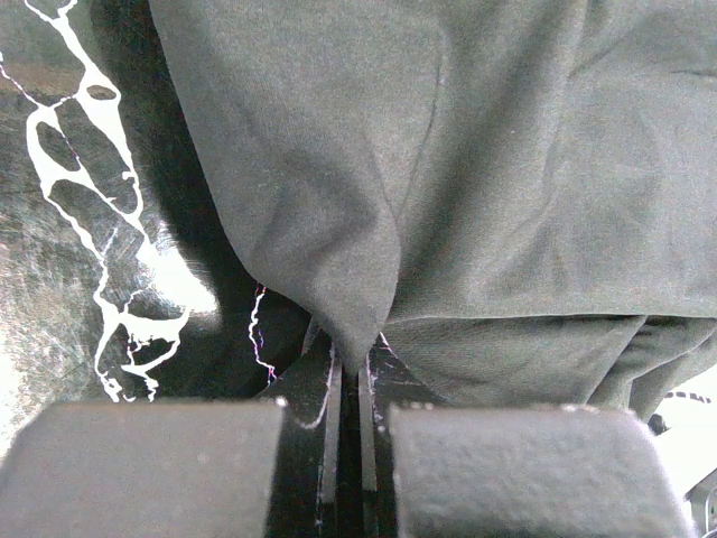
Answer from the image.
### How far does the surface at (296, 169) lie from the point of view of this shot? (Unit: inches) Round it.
4 inches.

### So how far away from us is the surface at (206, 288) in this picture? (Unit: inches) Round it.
5 inches.

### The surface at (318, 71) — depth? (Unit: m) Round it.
0.12 metres.

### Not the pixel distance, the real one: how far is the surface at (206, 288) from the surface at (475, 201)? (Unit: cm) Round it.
9 centimetres.

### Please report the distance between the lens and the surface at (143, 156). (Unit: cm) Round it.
13 centimetres.

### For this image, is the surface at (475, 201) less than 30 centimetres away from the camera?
Yes.

